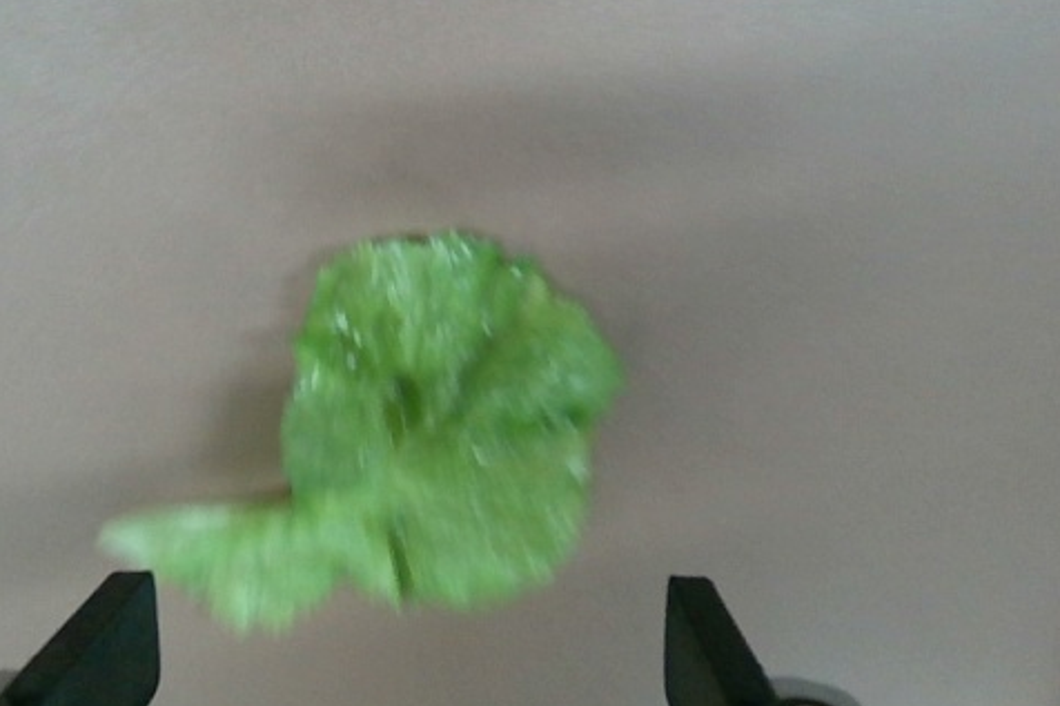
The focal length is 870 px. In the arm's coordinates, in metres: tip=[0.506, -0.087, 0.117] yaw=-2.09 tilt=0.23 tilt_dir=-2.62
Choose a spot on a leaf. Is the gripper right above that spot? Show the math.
Leaf: at (450, 390)
Where the gripper would land: (363, 433)
Error right in the image ≈ 0.029 m
Error up in the image ≈ 0.010 m
Image right, in the arm's axes = (cos(yaw), sin(yaw)) = (cos(-2.09), sin(-2.09)) = (-0.496, -0.868)
Image up, in the arm's axes = (-sin(yaw), cos(yaw)) = (0.868, -0.496)
Move = error right · image right + error up · image up = 0.029 · (-0.496, -0.868) + 0.010 · (0.868, -0.496) = (-0.006, -0.030) m
New position = tip + move = (0.506, -0.087) + (-0.006, -0.030) = (0.500, -0.117) m
Distance to move = √((-0.006)² + (-0.030)²) = 0.031 m
Lined up (within 0.02 m)? 0.031 ≥ 0.02, so no
